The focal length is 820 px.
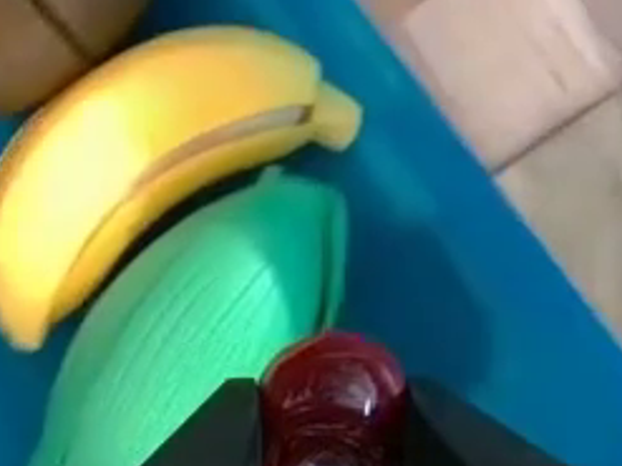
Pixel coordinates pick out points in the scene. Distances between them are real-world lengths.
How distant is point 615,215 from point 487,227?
0.103ft

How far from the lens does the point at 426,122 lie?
0.194 m

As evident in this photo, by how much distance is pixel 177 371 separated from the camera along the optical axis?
0.158m

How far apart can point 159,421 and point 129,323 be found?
2.1 cm

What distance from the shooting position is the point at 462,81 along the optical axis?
20.0 cm

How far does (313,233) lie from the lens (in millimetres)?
174

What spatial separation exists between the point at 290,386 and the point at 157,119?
87 millimetres

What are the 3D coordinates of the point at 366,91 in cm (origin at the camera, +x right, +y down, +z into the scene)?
(1.2, -3.2, 19.2)

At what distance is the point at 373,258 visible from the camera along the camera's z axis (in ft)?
0.657

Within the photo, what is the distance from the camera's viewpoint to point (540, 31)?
19.9 cm

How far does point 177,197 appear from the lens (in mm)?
179

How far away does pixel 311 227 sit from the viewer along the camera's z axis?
174 millimetres

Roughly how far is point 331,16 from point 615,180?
3.07 inches

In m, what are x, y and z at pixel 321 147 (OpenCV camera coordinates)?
(0.002, -0.020, 0.195)

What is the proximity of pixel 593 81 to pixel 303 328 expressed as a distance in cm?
9.3

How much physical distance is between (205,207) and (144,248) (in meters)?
0.020

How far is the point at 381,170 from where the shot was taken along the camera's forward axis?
0.196m

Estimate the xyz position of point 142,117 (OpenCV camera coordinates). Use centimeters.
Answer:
(-3.5, -2.4, 16.7)

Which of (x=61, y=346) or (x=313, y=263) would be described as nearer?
(x=313, y=263)

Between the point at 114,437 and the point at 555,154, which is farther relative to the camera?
the point at 555,154

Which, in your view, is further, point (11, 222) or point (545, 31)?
point (545, 31)
